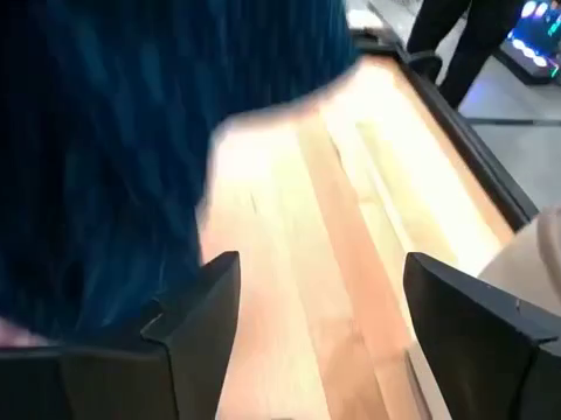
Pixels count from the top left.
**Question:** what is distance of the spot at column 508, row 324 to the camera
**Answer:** 2.5 in

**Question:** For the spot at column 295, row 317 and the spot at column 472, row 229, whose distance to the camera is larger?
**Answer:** the spot at column 472, row 229

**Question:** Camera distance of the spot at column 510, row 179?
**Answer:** 20.2 in

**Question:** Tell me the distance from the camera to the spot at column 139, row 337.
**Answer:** 2.4 in

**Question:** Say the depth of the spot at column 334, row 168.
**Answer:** 18.9 in

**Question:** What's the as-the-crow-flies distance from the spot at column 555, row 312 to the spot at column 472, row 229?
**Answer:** 11.7 in

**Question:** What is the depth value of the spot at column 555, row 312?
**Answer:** 6.8 in

